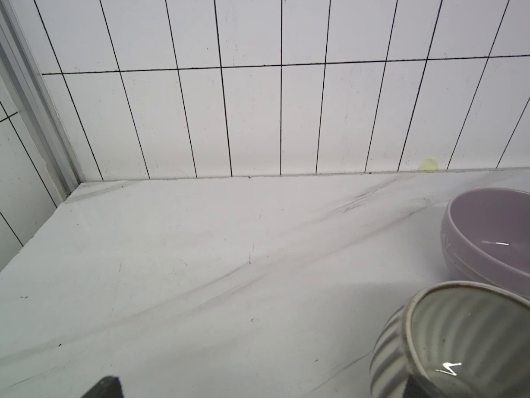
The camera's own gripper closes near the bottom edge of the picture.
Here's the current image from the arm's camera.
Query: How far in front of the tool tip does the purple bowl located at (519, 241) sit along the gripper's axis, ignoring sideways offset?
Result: About 16.6cm, forward only.
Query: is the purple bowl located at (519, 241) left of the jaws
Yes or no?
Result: no
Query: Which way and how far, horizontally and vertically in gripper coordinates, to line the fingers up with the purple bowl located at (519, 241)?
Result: It's 23.8cm right and 4.4cm down.
